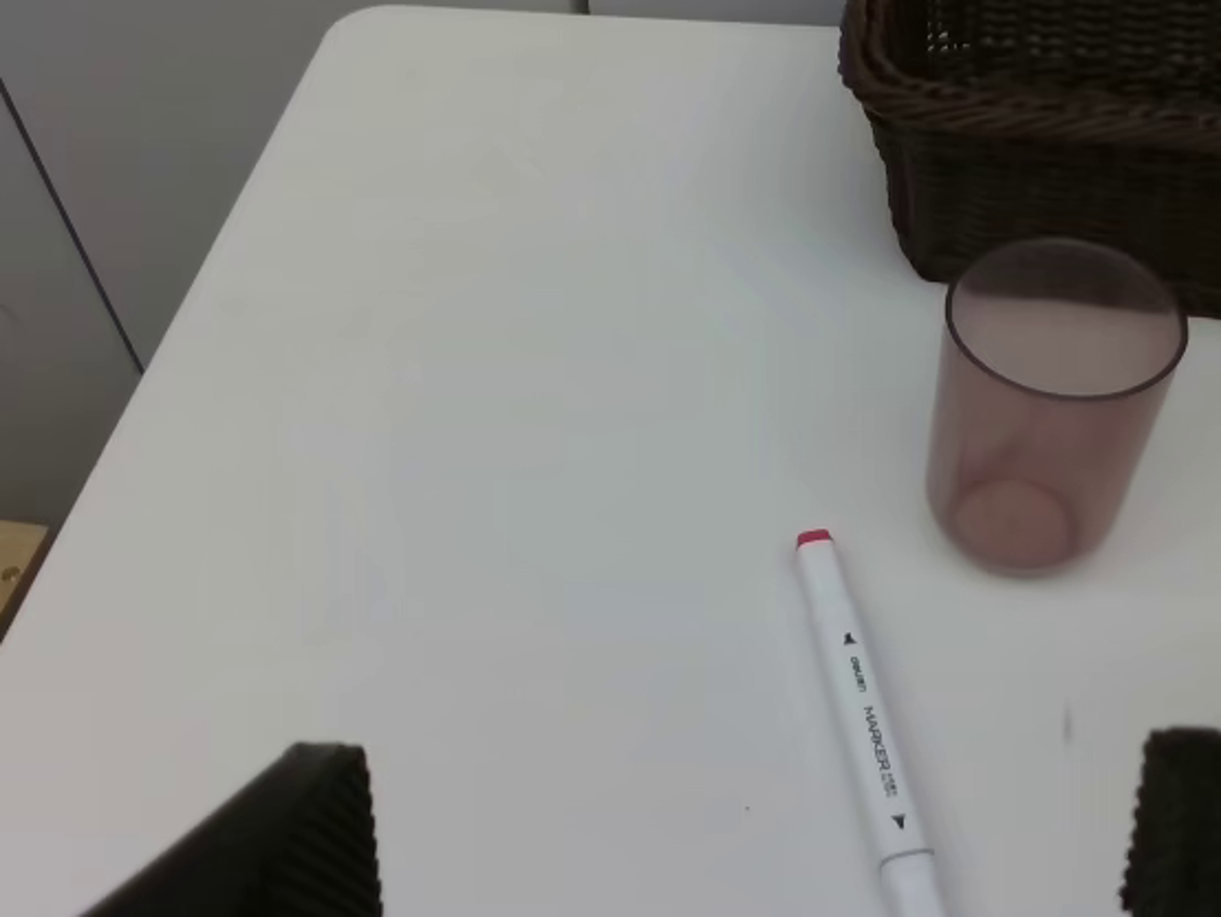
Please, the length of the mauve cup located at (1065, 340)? 10.0cm
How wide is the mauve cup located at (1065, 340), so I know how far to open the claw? 5.8cm
